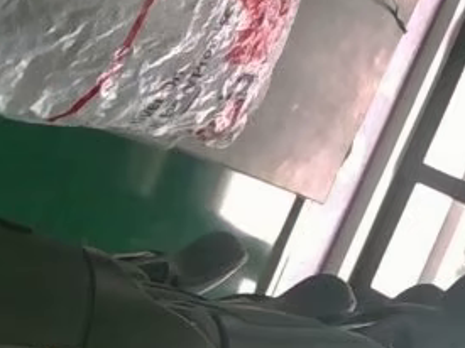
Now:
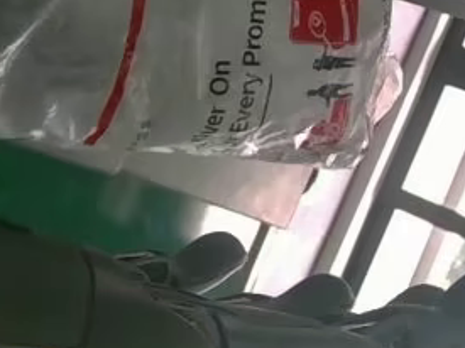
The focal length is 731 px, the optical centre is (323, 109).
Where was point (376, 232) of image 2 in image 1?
[396, 206]
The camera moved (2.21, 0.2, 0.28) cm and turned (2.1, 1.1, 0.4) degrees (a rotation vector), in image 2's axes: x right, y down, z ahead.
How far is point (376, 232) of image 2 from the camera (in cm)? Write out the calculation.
Same point in image 1: (396, 206)
Lens distortion: small
Without the rotation = (396, 206) rotated by (-2.1, -1.1, -0.4) degrees = (383, 233)
Shift in x = 383 - 376 = 7 px, too small to triangulate
Estimated depth ~ 281.6 cm
